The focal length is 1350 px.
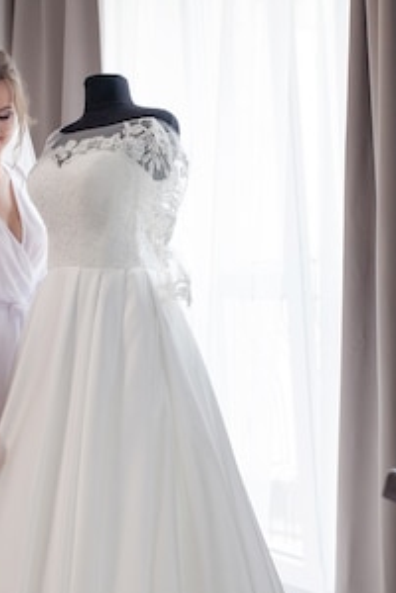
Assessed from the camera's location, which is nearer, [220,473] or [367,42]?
[220,473]

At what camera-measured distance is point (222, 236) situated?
4413mm

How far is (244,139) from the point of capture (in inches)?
170

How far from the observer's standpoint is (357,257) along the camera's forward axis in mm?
3258

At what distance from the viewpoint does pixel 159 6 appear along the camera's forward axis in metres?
4.88

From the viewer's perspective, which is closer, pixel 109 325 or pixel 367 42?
pixel 109 325

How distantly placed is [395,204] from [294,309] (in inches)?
37.4

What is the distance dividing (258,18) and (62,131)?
1.50m

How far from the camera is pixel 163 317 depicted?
9.13 feet

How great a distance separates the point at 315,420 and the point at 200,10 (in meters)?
1.53

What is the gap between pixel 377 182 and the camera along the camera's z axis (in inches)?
123

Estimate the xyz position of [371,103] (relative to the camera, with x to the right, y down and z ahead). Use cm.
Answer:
(41, -46, 324)

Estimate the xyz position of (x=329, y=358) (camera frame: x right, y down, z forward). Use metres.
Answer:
(0.37, 0.18, 3.90)

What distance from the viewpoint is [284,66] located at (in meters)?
4.02

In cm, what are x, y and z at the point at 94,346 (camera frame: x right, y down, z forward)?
(-21, 10, 271)

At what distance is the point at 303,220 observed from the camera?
3938mm

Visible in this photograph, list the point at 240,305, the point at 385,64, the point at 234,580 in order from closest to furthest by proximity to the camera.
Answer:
the point at 234,580
the point at 385,64
the point at 240,305

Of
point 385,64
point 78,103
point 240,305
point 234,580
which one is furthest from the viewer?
point 78,103

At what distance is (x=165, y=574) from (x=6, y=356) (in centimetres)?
81

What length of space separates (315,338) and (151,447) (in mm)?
1397

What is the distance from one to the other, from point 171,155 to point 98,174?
18 centimetres

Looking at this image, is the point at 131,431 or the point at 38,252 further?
the point at 38,252

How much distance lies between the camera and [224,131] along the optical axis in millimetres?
4361
